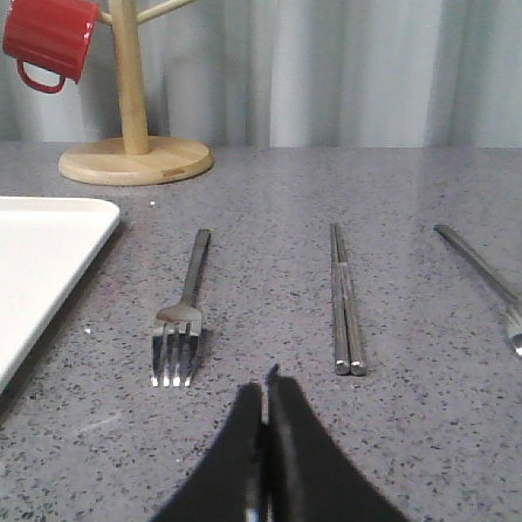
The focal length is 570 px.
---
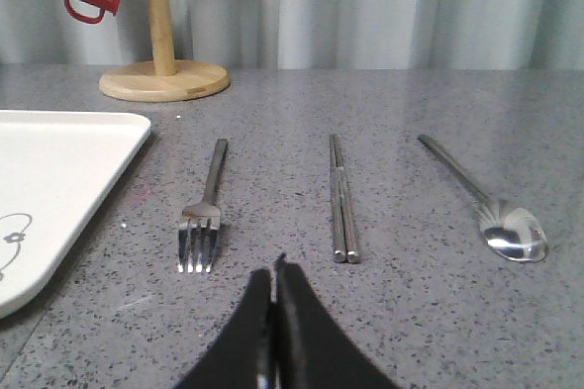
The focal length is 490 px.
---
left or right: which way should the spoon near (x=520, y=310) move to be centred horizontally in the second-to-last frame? left
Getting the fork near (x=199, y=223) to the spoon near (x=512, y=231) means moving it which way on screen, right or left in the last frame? right
